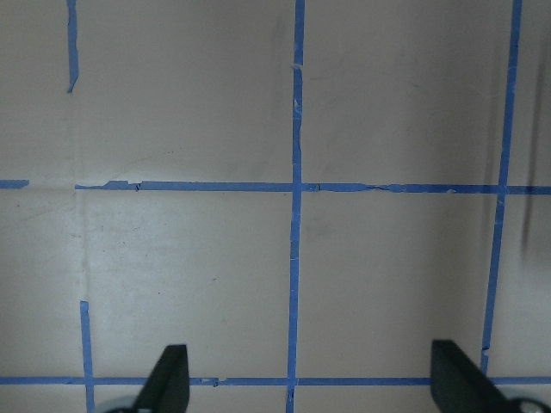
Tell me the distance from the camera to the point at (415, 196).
From the lens, the point at (415, 196) is about 462 mm away.

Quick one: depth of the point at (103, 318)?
The depth of the point at (103, 318) is 477 mm.

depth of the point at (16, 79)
The depth of the point at (16, 79) is 435 mm.

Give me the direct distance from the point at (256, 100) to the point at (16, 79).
In the real scene, the point at (256, 100) and the point at (16, 79) are separated by 262 mm, point to point.

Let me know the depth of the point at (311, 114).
From the lens, the point at (311, 114) is about 447 mm away.

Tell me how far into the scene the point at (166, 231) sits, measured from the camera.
The picture puts the point at (166, 231) at a depth of 463 mm.

